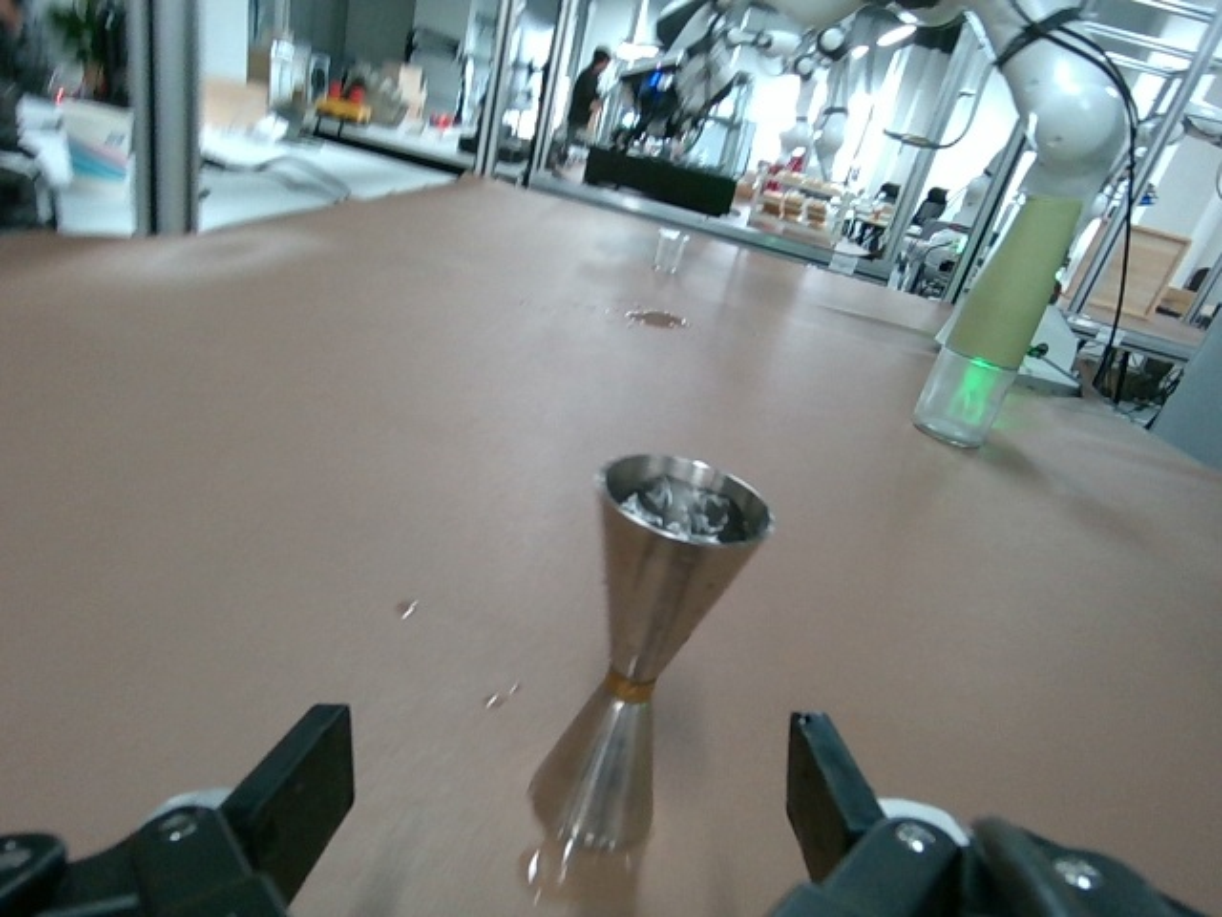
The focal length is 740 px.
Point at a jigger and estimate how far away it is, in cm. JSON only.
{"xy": [673, 562], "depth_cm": 17.6}
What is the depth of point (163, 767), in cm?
21.7
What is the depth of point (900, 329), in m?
1.254
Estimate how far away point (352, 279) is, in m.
0.730
